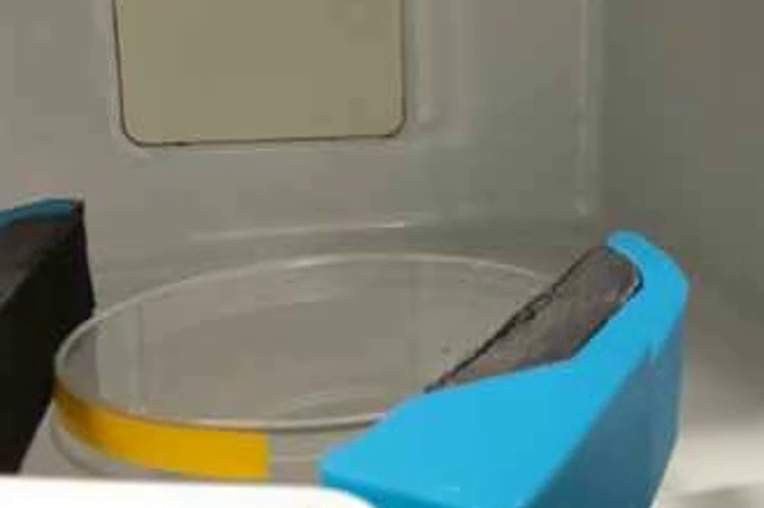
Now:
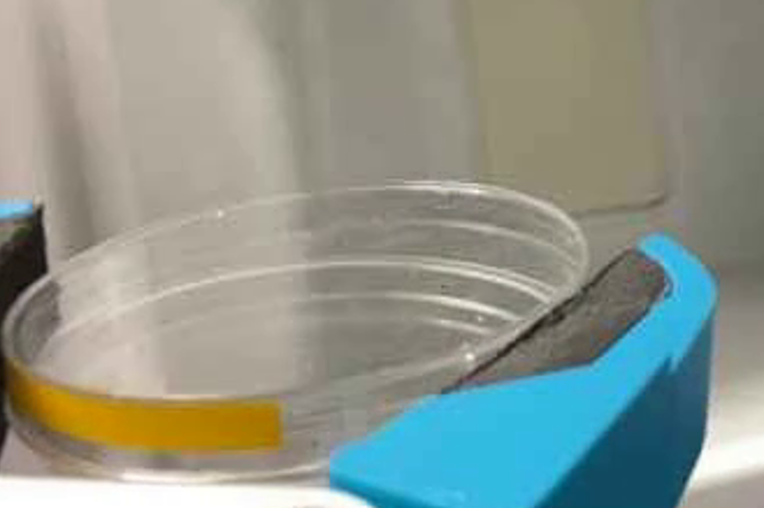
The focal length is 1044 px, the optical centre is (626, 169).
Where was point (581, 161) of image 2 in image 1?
[283, 69]
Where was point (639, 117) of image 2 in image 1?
[374, 16]
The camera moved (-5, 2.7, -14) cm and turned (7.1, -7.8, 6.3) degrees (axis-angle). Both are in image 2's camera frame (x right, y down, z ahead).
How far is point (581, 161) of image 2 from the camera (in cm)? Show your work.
Same point in image 1: (283, 69)
Lens distortion: small
Without the rotation = (283, 69) rotated by (-7.1, 7.8, -6.3) degrees = (434, 229)
Disparity in x = 434 - 581 = -147 px
Pixels from centre = 434 - 626 = -192 px
Depth = (focal length · move right - pixels from centre · move ahead) / disparity = (1044 · (-5) - (-192) · (-14)) / (-147) = (-5220 - 2688) / (-147) = -7908 / (-147) = 53.8 cm
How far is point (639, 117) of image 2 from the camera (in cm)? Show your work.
Same point in image 1: (374, 16)
Lens distortion: small
Without the rotation = (374, 16) rotated by (-7.1, 7.8, -6.3) degrees = (514, 168)
Disparity in x = 514 - 639 = -125 px
Pixels from centre = 514 - 626 = -112 px
Depth = (focal length · move right - pixels from centre · move ahead) / disparity = (1044 · (-5) - (-112) · (-14)) / (-125) = (-5220 - 1568) / (-125) = -6788 / (-125) = 54.3 cm
